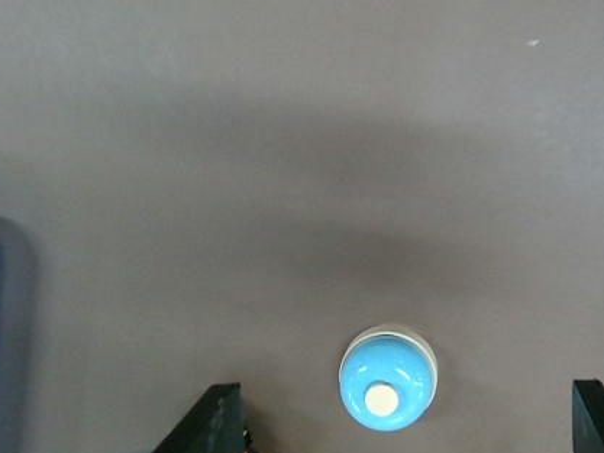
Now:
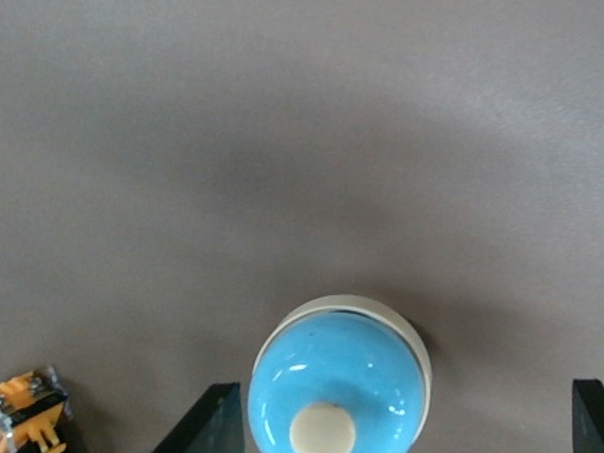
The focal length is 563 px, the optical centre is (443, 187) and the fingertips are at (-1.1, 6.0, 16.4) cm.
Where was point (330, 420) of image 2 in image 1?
[384, 392]
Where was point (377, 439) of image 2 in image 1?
[410, 398]
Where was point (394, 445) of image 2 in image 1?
[420, 400]
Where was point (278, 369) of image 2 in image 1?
[353, 371]
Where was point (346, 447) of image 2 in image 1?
[394, 405]
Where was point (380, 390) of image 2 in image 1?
[408, 375]
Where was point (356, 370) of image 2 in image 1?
[394, 367]
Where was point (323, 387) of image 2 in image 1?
[377, 377]
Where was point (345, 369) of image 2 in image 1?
[387, 367]
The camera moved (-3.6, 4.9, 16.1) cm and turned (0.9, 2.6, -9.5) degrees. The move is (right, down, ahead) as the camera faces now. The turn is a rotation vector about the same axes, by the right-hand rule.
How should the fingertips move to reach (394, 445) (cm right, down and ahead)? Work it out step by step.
Same point in image 1: (420, 400)
Lens distortion: too large to triangulate
Depth ≈ 17.7 cm
Right of the camera = (x - centre x) × depth / focal length = (394 - 443) × 17.7 / 563 = -1.5 cm
Down from the camera = (y - centre y) × depth / focal length = (445 - 187) × 17.7 / 563 = 8.1 cm
Offset = (right, down, depth) - fingertips = (-1.5, 8.1, 17.7) - (-1.1, 6.0, 16.4) = (-0.4, 2.1, 1.3) cm
Between the fingers? no
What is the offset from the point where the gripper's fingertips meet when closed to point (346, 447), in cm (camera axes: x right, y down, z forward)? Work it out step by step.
Same point in image 1: (394, 405)
Lens distortion: small
Without the rotation = (394, 405) rotated by (-0.9, -2.6, 9.5) degrees = (331, 403)
Disparity in y = 403 - 447 = -44 px
Pixels from centre = 403 - 187 = 216 px
Depth = (focal length × move down - pixels from centre × move ahead) / disparity = (563 × 4.9 - 216 × 16.1) / (-44) = (2758.7 - 3477.6) / (-44) = -718.9 / (-44) = 16.3 cm
Right of the camera = (x - centre x) × depth / focal length = (346 - 443) × 16.3 / 563 = -2.8 cm
Down from the camera = (y - centre y) × depth / focal length = (447 - 187) × 16.3 / 563 = 7.5 cm
Offset = (right, down, depth) - fingertips = (-2.8, 7.5, 16.3) - (-1.1, 6.0, 16.4) = (-1.7, 1.5, -0.1) cm
Between the fingers? maybe
